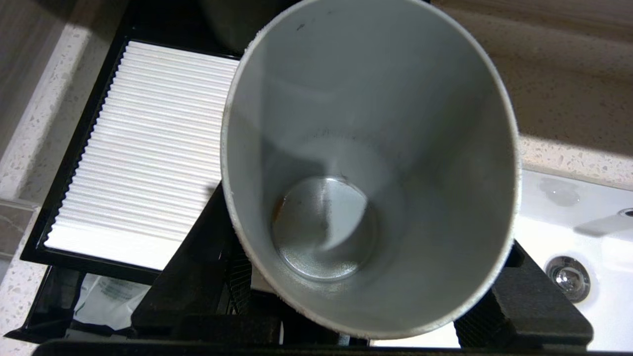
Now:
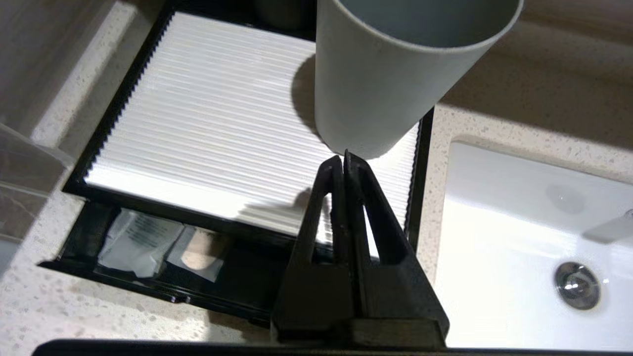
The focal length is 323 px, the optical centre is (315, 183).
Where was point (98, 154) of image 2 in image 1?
[57, 214]
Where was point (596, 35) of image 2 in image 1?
[593, 33]
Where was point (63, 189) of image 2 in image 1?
[21, 257]
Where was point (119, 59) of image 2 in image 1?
[76, 91]
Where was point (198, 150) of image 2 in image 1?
[162, 203]
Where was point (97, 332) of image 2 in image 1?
out of view
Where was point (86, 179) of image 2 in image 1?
[45, 244]
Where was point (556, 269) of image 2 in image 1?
[548, 263]
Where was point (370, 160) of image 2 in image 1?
hidden
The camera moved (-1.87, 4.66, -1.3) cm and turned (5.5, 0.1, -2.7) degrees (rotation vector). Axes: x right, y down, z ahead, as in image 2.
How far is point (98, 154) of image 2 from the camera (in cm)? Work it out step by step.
In image 1: (57, 214)
Lens distortion: small
Without the rotation = (57, 214) rotated by (-5.5, -0.1, 2.7) degrees = (51, 233)
Parallax in y = 233 - 154 = 79 px
Pixels from centre = 233 - 183 = 50 px
Depth = (focal length * move down - pixels from centre * move ahead) / parallax = (323 * 4.66 - 50 * (-1.3)) / 79 = (1505.18 - (-65)) / 79 = 1570.18 / 79 = 19.9 cm
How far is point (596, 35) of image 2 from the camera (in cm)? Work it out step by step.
In image 1: (593, 33)
Lens distortion: small
Without the rotation = (593, 33) rotated by (-5.5, -0.1, 2.7) degrees = (588, 82)
Parallax in y = 82 - 35 = 47 px
Pixels from centre = 82 - 183 = -101 px
Depth = (focal length * move down - pixels from centre * move ahead) / parallax = (323 * 4.66 - (-101) * (-1.3)) / 47 = (1505.18 - 131.3) / 47 = 1373.88 / 47 = 29.2 cm
